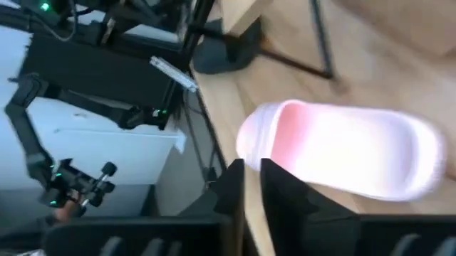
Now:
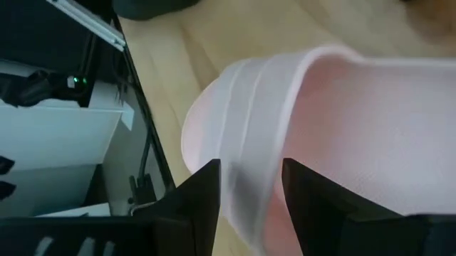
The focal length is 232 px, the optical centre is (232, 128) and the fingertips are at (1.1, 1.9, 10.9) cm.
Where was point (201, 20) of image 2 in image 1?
[247, 77]
